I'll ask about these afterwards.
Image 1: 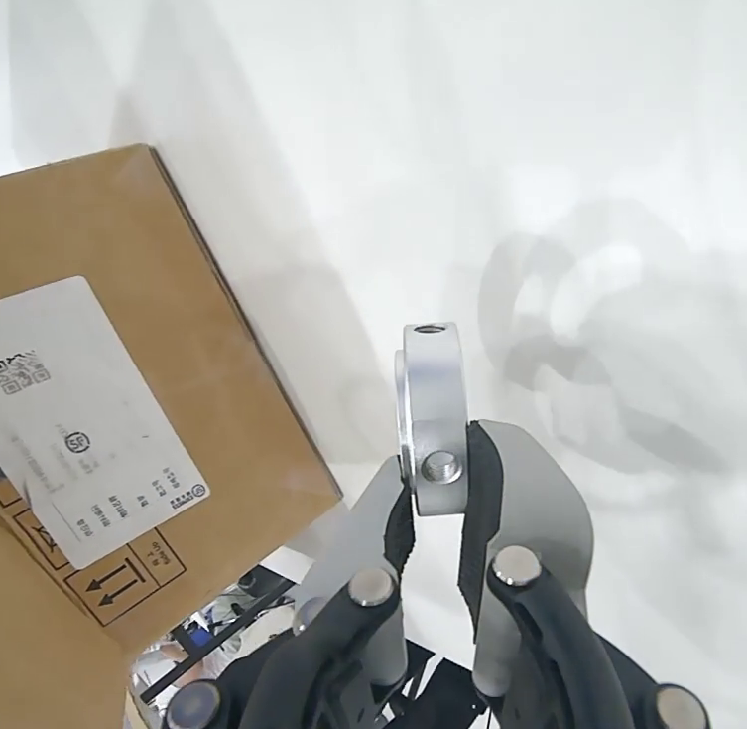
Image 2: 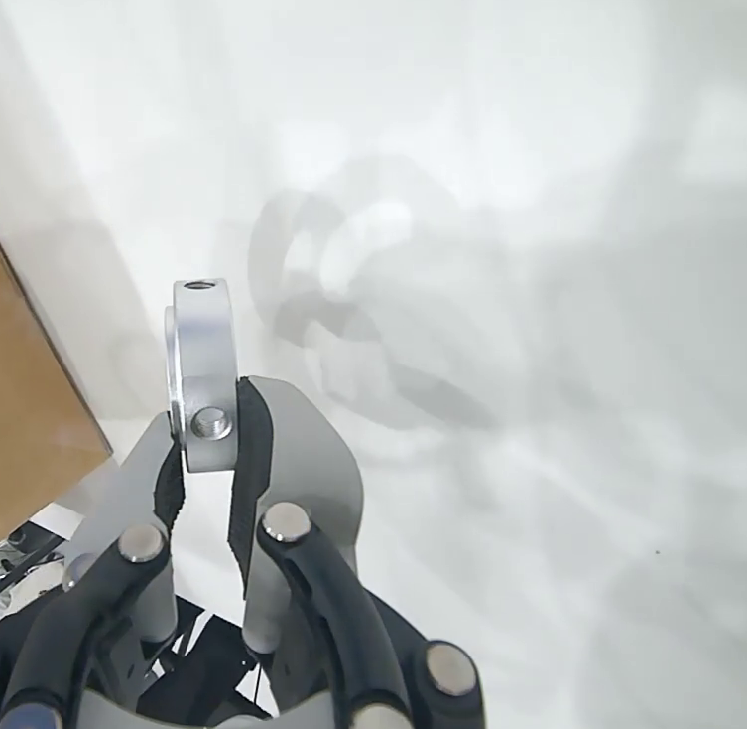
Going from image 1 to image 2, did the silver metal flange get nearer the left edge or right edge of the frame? left edge
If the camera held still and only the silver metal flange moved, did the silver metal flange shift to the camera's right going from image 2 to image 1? yes
